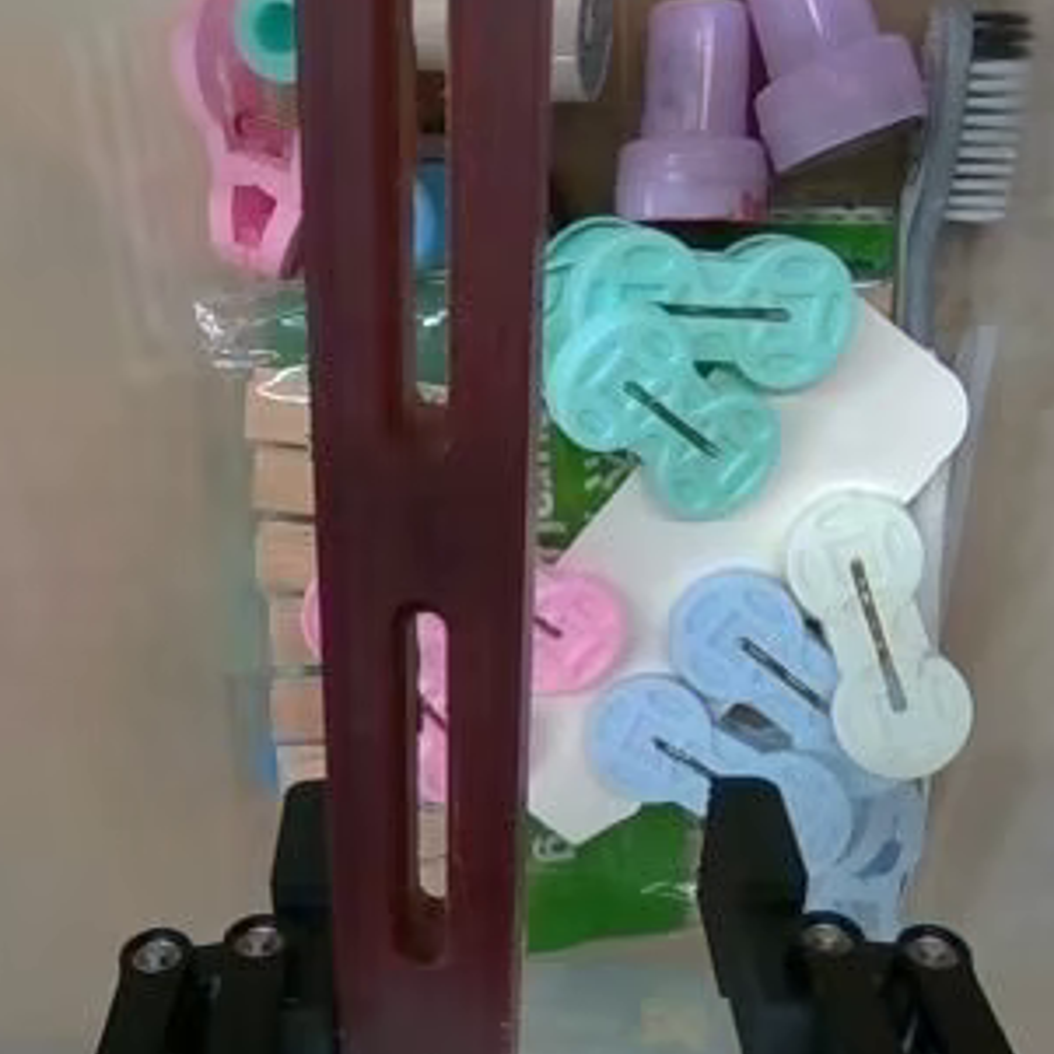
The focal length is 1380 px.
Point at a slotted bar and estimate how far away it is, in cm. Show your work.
Pixel: (418, 495)
Opposite edges: (316, 497), (530, 497)
Size in pixels = 530 - 316 = 214 px
Physical size ≈ 1.7 cm
Distance from the camera = focal length * physical size / size in pixels = 1380 * 1.7 / 214 = 11.0 cm
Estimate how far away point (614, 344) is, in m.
0.213
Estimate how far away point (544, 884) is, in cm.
28.3
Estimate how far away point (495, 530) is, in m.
0.112
